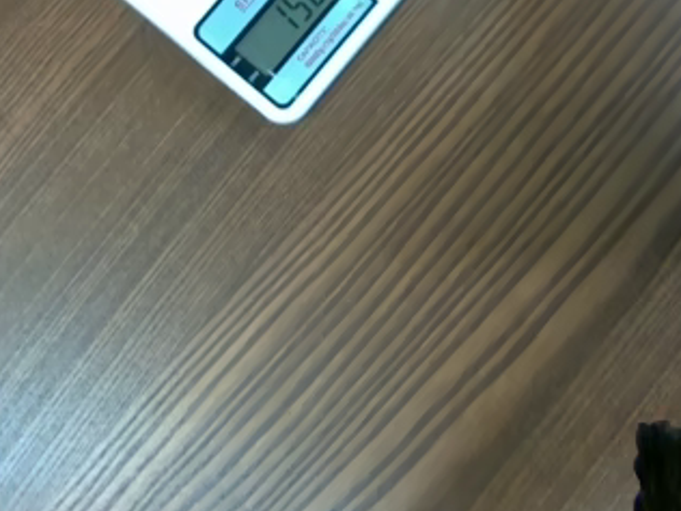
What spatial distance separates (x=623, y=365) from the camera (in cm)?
33.6

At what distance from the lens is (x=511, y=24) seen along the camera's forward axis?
0.333 m

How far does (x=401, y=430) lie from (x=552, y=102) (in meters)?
0.171

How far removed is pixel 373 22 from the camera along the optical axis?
316 millimetres

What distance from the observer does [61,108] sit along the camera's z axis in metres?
0.327

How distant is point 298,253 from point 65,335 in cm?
11.6

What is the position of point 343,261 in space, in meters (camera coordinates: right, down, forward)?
(0.001, 0.003, 0.332)

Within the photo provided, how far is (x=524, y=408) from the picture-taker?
0.335 metres

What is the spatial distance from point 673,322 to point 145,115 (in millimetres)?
270

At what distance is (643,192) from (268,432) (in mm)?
211

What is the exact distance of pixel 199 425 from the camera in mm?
331

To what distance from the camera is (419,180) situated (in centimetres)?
33.2

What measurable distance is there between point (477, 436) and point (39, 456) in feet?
0.670

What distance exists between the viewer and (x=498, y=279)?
1.096 feet

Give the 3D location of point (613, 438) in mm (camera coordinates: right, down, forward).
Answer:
(128, 86, 337)

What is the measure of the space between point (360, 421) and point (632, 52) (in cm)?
22.0

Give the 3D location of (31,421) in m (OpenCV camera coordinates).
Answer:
(-0.144, 0.077, 0.328)

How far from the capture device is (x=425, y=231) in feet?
1.091
